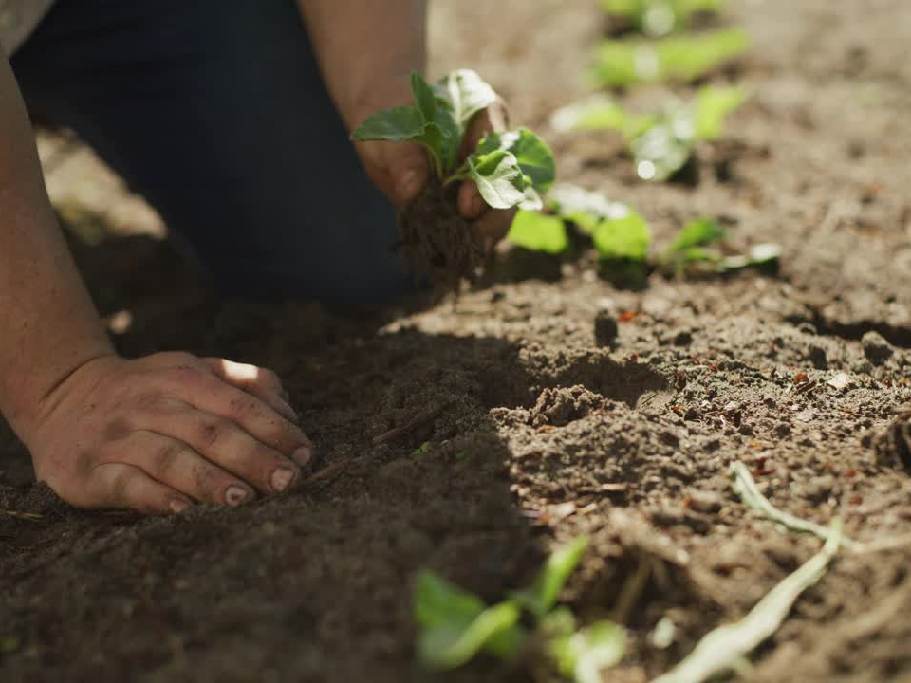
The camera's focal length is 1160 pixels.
Query: How far is the small green sprout @ 505,628 from where the picture was taken, in mm? Roughly is fine.
Result: 532 mm
Query: For this image, determine the depth of the seedling plant @ 630,237. In mm, please. Roughly is fine.
Result: 934 mm
Query: What's the range from the camera to the surface at 177,432, in mm? Roughly is fine.
Result: 678 mm
Query: What's the depth to the surface at 167,28, in mm? Roughly is fine.
Result: 964 mm
Query: I need to know: is the surface at 200,516 nearer the camera than the surface at 235,62 is? Reply YES or NO.
Result: YES
